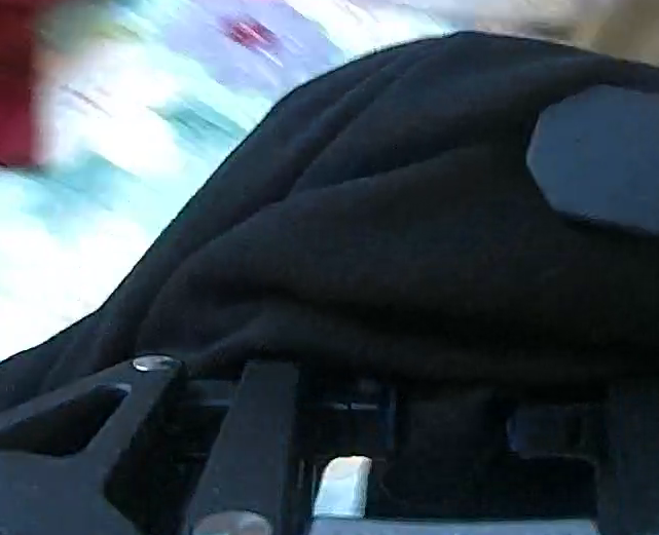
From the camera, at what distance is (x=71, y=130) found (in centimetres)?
49.8

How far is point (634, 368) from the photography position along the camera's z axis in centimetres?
9.6

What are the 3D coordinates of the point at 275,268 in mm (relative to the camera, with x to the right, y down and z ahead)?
(-8, 0, 107)

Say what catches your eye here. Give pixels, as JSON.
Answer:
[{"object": "soft black fabric garment", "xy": [401, 216]}]

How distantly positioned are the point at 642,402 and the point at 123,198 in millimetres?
416

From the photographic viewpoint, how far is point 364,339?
0.10m

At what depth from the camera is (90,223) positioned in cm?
44.3

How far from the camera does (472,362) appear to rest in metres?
0.10

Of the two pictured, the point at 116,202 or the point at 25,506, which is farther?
the point at 116,202

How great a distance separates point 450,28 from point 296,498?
74.2 cm

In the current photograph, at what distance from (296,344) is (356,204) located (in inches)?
0.82

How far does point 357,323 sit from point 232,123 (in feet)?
1.51

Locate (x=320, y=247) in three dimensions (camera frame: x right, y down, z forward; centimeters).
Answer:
(-0.1, -0.3, 10.5)

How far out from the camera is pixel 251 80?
0.59m

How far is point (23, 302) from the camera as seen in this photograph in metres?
0.39

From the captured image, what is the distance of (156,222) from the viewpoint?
45.8cm

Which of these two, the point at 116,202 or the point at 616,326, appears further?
the point at 116,202
